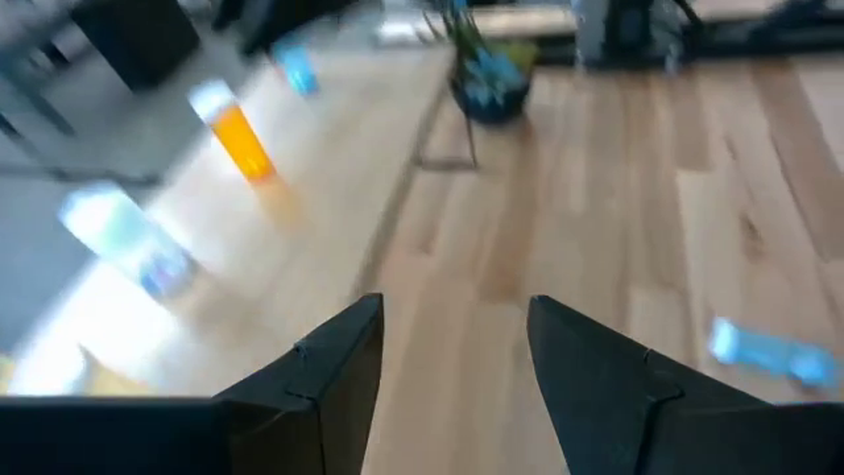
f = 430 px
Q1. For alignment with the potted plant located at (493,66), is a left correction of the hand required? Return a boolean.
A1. false

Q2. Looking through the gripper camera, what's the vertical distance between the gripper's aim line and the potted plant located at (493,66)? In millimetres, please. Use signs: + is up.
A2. 75

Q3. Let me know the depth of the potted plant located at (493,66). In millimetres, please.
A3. 451

